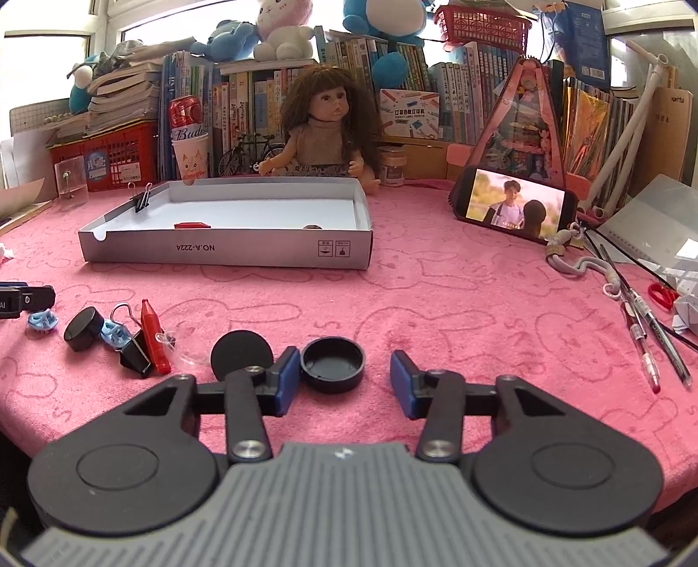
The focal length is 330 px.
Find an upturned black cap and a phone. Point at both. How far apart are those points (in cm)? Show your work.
Upturned black cap: at (332, 364), depth ≈ 15.5 cm
Phone: at (517, 210), depth ≈ 38.0 cm
Offset across the image ≈ 26.9 cm
Depth offset = 38.0 − 15.5 = 22.5 cm
Total distance = √(offset across the image² + depth offset²) = √(26.9² + 22.5²) = 35.1 cm
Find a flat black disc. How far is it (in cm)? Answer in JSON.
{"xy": [240, 356], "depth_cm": 14.7}
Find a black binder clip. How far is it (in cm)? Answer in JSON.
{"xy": [135, 358], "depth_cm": 15.4}
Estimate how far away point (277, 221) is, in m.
0.376
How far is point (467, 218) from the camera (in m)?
0.415
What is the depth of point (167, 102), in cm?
55.8
